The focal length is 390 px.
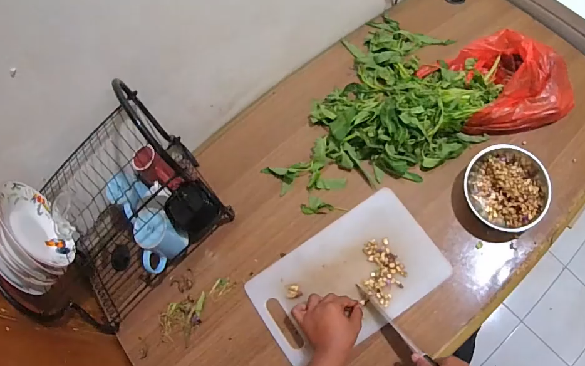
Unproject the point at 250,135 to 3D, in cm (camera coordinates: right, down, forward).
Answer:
(-10.3, -11.4, 92.5)

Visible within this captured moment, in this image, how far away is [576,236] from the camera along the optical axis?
4.061ft

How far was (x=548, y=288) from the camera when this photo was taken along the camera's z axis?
1.20m

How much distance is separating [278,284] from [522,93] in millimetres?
657

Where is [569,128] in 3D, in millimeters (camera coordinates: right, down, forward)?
(628, -133, 712)

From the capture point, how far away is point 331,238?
2.531 feet

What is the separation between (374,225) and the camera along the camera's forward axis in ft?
2.49

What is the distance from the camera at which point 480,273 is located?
67.3 centimetres

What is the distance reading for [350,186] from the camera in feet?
2.66

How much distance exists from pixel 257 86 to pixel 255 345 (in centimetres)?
59.7

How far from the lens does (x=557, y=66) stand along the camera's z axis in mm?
722

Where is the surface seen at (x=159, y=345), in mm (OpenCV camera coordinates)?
(-314, 352, 771)

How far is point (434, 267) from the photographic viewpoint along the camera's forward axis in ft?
2.31

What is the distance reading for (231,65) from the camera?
0.85m
